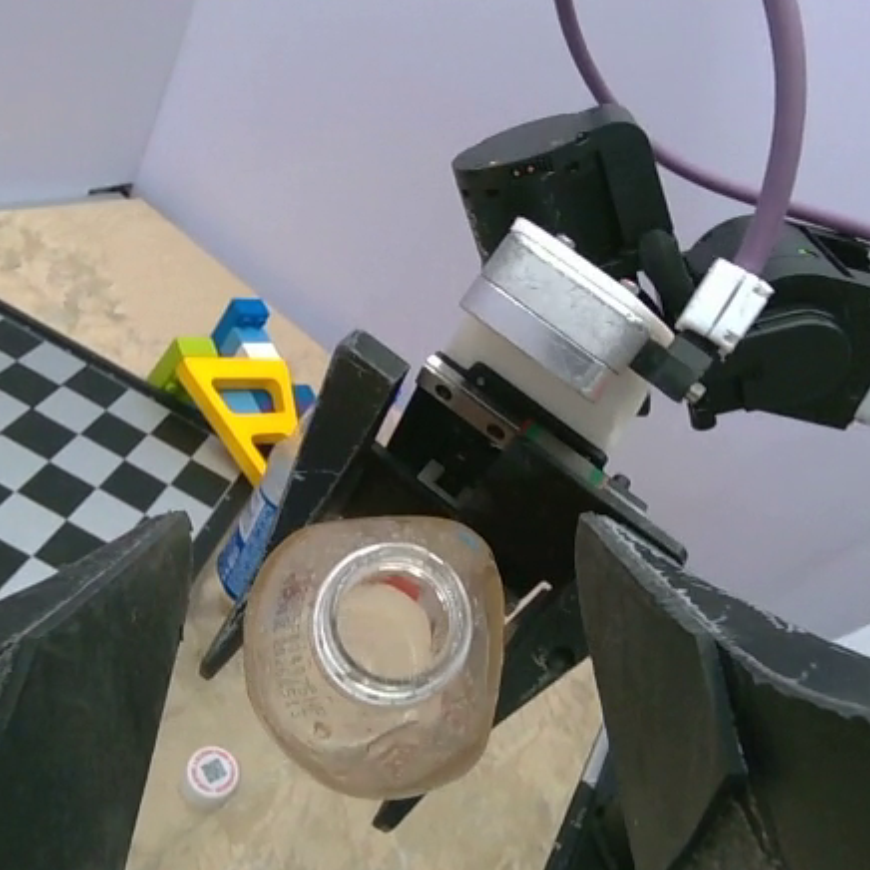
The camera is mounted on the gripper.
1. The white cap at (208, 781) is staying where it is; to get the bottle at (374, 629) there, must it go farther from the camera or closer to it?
farther
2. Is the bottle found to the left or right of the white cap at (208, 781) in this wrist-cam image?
right
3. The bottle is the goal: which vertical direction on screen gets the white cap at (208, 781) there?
up
